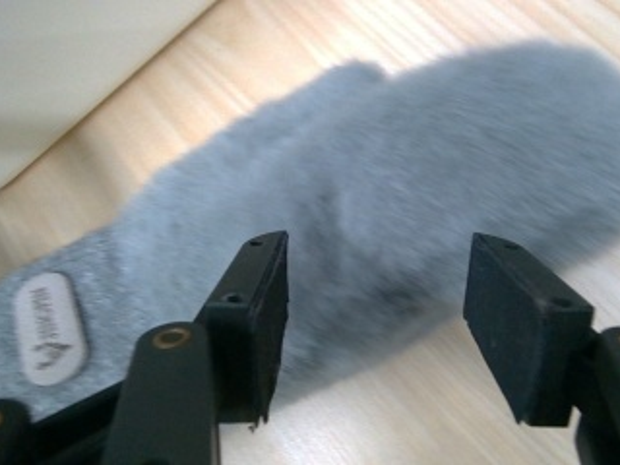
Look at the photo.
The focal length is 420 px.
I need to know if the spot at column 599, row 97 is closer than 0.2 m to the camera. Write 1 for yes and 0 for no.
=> 1
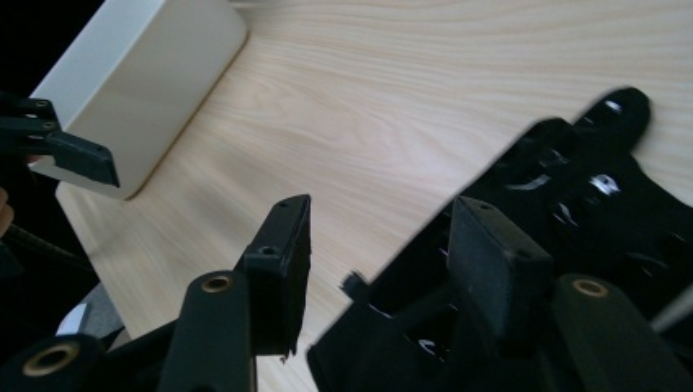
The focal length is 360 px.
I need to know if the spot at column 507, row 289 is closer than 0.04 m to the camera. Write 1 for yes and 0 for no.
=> 0
